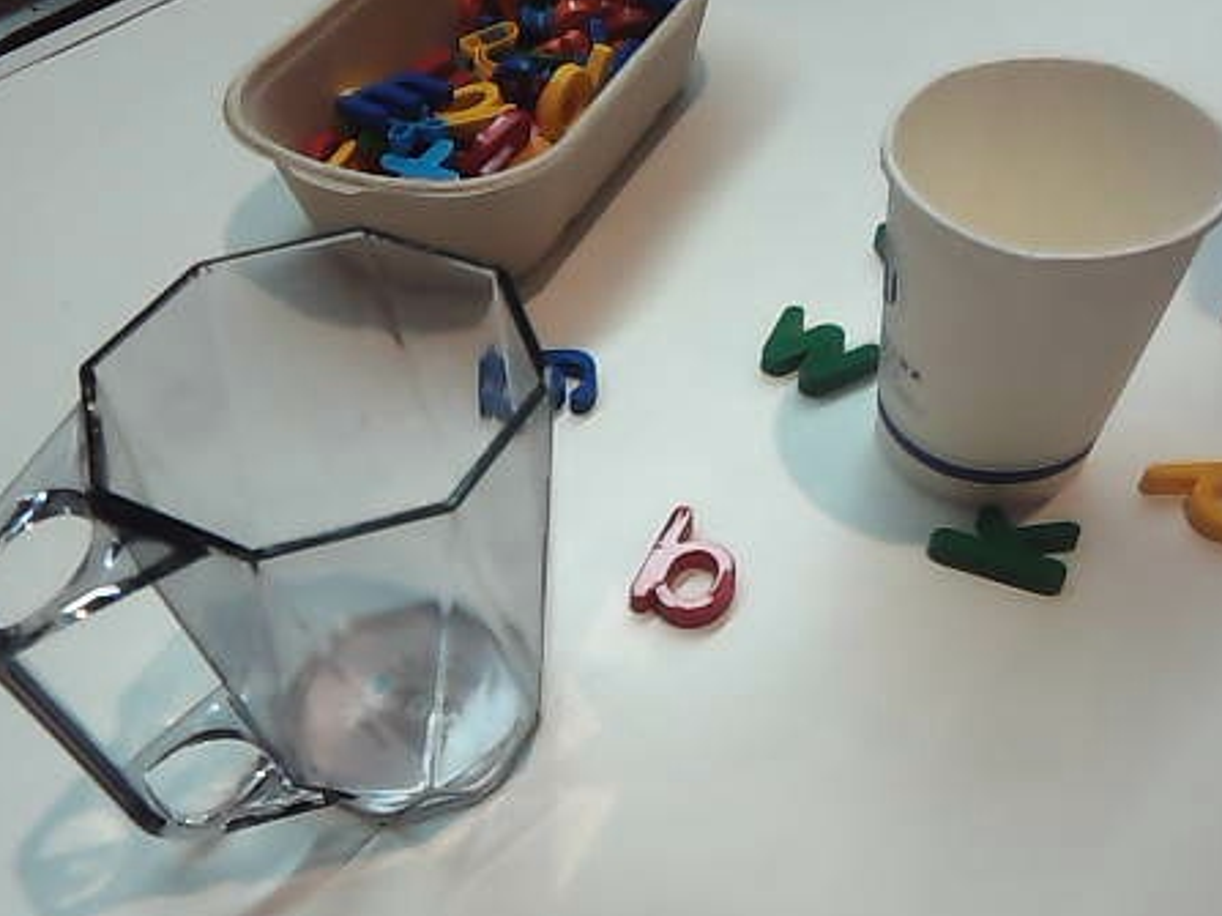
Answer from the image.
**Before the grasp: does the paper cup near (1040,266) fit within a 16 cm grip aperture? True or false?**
True.

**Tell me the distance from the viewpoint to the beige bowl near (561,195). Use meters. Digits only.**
0.363

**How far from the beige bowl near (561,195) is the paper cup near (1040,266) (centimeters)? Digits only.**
15.7

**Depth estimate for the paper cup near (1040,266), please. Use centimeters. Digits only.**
24.7

